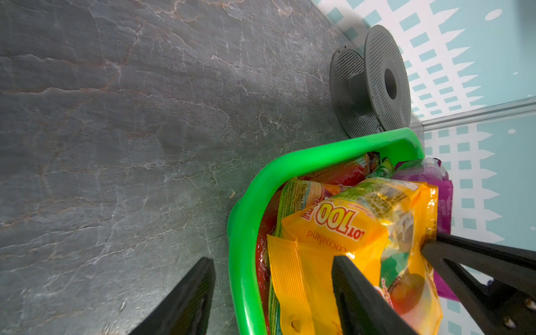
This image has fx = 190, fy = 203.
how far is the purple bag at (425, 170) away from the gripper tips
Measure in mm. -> 241 mm
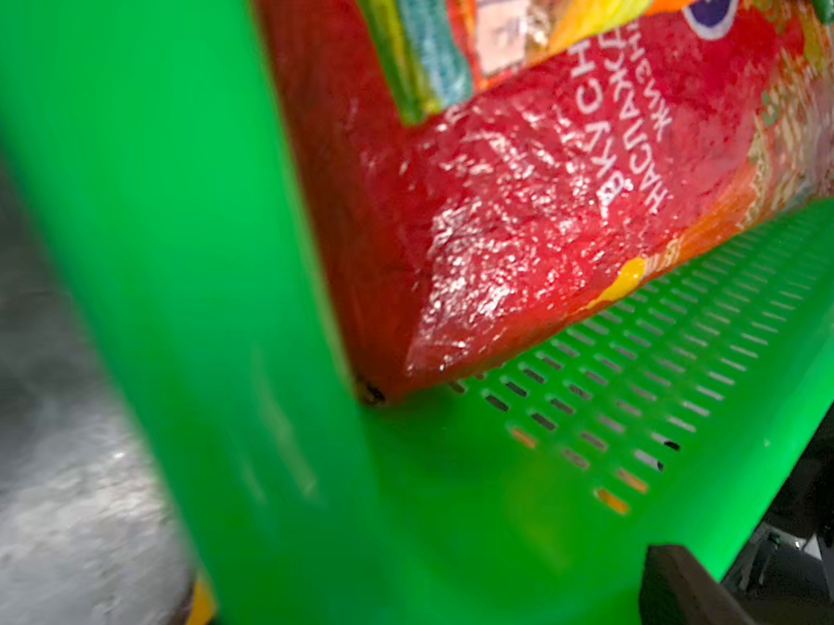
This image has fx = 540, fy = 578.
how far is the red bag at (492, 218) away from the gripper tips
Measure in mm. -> 63 mm
